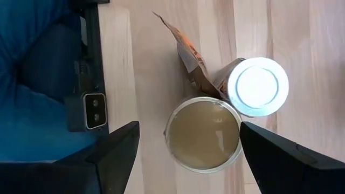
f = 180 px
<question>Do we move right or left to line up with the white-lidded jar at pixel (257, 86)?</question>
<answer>Right.</answer>
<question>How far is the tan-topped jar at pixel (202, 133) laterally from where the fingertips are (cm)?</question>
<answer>Right: 1.1cm.</answer>
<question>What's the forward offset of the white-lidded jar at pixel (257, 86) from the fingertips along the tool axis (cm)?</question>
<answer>2.7cm.</answer>
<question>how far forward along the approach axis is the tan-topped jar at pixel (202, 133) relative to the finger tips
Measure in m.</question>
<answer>0.015m.</answer>
